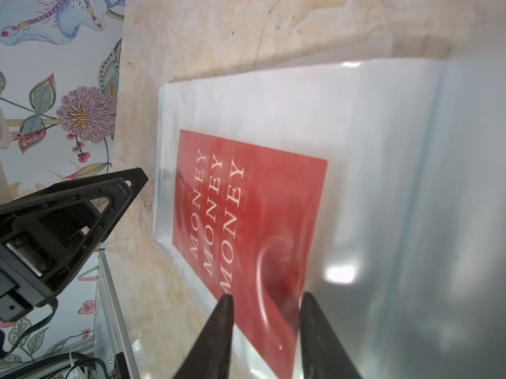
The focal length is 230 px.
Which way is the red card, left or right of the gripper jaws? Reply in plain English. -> Going by the photo, left.
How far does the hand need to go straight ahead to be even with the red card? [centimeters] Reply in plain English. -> Approx. 4.0 centimetres.
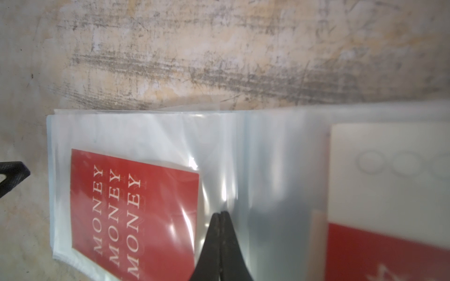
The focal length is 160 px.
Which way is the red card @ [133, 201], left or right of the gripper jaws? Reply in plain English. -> Going by the photo, left.
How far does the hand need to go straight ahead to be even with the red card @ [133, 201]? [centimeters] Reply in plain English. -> Approx. 1.9 centimetres.
